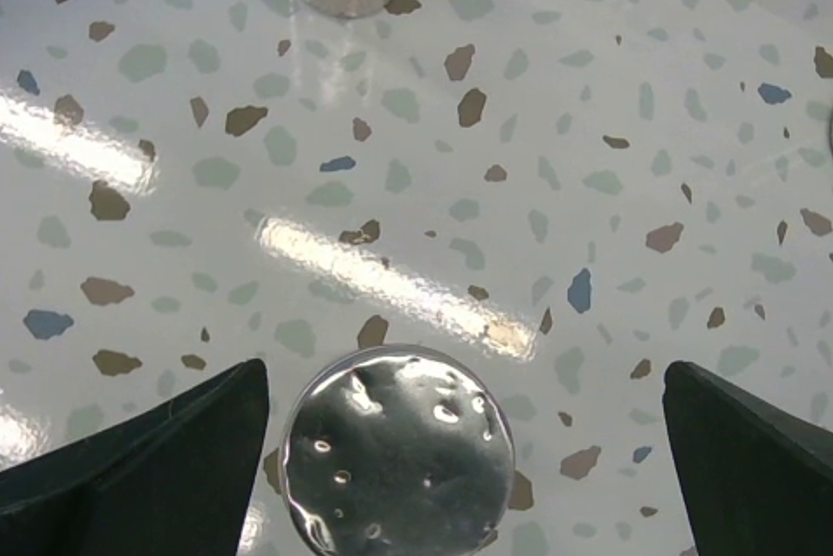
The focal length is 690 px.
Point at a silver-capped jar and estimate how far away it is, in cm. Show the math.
Location: (399, 464)
Opposite edges: (282, 465), (514, 465)
Apparent span = 514 - 282 = 232 px
Real span ≈ 5.6 cm
Distance from the camera = focal length * real span / apparent span = 690 * 5.6 / 232 = 16.7 cm
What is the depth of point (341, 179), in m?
0.32
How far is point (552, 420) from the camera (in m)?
0.33
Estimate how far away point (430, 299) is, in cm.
32.1
